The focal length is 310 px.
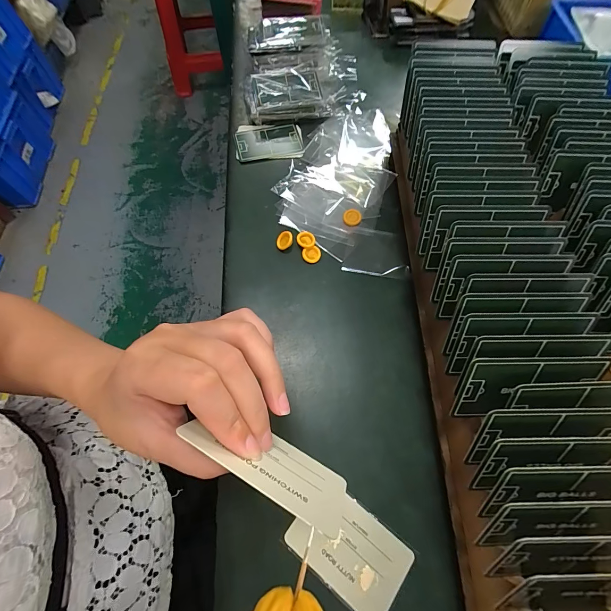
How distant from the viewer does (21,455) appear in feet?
0.664

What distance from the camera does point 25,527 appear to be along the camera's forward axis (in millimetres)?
191

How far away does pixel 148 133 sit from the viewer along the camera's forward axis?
1.530 metres

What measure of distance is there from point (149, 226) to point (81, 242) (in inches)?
10.56

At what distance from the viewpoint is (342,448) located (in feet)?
0.844

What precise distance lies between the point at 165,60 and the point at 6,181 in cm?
111.5

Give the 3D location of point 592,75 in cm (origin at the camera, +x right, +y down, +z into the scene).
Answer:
(27.1, -21.7, 28.8)

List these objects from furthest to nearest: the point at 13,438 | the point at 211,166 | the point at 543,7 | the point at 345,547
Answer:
the point at 211,166
the point at 543,7
the point at 345,547
the point at 13,438

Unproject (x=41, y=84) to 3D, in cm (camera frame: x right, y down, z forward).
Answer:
(-126.9, -106.7, 148.4)

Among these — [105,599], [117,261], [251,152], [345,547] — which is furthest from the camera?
[117,261]

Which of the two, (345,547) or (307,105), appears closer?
(345,547)

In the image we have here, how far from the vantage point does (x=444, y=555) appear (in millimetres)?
228

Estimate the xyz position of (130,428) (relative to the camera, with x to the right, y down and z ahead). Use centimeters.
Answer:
(-9.6, 6.8, 17.0)

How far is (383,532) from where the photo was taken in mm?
235

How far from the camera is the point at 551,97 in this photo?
272 millimetres

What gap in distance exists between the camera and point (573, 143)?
0.250m

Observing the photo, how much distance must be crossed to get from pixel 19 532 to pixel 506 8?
0.870 m

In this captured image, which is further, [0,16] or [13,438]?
[0,16]

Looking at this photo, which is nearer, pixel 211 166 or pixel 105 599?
pixel 105 599

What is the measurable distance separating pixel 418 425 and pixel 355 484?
73mm

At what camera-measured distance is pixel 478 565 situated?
0.208 m

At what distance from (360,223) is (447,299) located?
0.159 metres

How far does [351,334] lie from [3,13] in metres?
2.057
